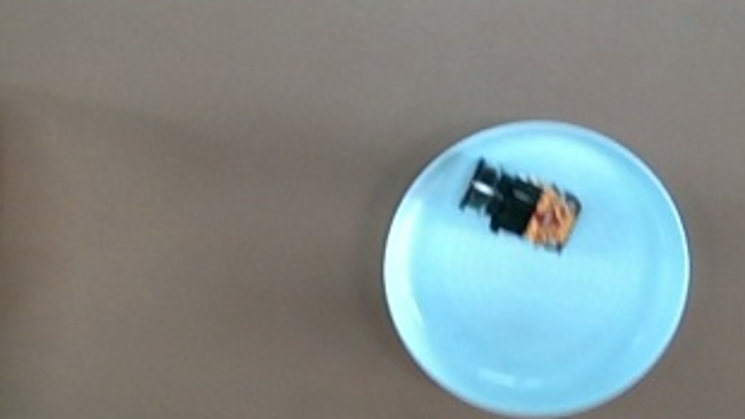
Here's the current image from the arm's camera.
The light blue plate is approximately 19 centimeters in width.
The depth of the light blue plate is 58 centimeters.
